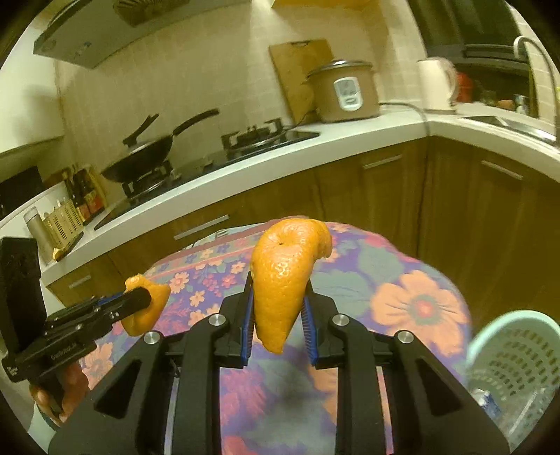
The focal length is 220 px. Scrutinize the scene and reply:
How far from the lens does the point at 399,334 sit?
67 mm

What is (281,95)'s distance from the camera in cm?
88.6

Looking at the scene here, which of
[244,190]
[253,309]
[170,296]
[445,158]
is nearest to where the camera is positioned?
[253,309]

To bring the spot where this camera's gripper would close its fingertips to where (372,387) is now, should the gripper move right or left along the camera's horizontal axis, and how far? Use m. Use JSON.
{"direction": "right", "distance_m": 0.026}

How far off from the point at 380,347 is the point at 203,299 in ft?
0.93

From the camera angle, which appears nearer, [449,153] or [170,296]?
[170,296]

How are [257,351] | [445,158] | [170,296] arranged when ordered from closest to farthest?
[257,351]
[170,296]
[445,158]

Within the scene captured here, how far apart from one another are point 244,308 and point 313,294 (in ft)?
0.11

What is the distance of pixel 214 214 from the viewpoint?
47.8cm

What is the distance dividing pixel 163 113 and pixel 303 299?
1.05 meters

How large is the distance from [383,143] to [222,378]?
59.4cm

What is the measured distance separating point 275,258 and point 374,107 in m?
0.81

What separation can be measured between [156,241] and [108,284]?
250 millimetres

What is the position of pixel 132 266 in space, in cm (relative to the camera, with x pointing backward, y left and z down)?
(-47.6, 39.6, 10.3)

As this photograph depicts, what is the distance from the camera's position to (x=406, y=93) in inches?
32.29

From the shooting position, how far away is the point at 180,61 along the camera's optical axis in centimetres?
69.2

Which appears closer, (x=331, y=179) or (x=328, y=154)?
(x=328, y=154)

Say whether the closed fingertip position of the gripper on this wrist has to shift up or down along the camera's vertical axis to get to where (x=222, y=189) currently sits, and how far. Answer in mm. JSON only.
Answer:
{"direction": "up", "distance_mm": 119}

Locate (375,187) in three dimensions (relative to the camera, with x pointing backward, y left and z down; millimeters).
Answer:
(-556, -268, -113)

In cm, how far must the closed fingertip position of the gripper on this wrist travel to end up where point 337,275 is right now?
15.3

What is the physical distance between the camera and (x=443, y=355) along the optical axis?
0.13 metres

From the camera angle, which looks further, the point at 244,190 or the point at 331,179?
the point at 331,179

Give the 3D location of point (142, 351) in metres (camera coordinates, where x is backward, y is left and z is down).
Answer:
(-0.056, 0.049, 0.044)

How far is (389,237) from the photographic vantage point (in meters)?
0.66

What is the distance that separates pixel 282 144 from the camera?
1.725 ft

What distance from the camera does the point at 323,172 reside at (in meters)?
0.50

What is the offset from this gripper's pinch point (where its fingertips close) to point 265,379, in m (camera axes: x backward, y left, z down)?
(-0.044, 0.014, 0.111)
